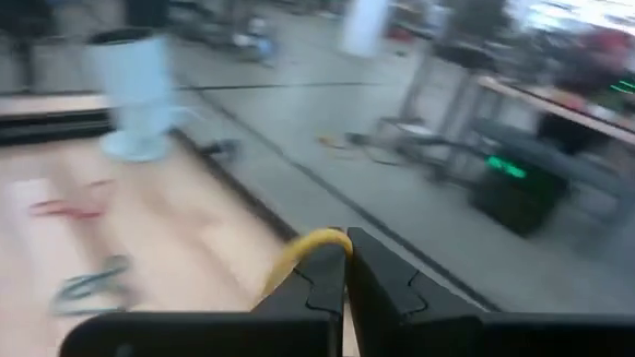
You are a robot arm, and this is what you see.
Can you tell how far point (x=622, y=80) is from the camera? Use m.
Roughly 2.48 m from the viewpoint.
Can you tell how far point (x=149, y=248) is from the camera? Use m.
Roughly 0.44 m from the viewpoint.
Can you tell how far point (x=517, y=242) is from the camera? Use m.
Roughly 2.44 m from the viewpoint.
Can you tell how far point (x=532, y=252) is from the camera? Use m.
Roughly 2.38 m from the viewpoint.
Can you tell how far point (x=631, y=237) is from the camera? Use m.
Roughly 2.95 m from the viewpoint.
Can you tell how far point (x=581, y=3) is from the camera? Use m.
Roughly 2.92 m from the viewpoint.
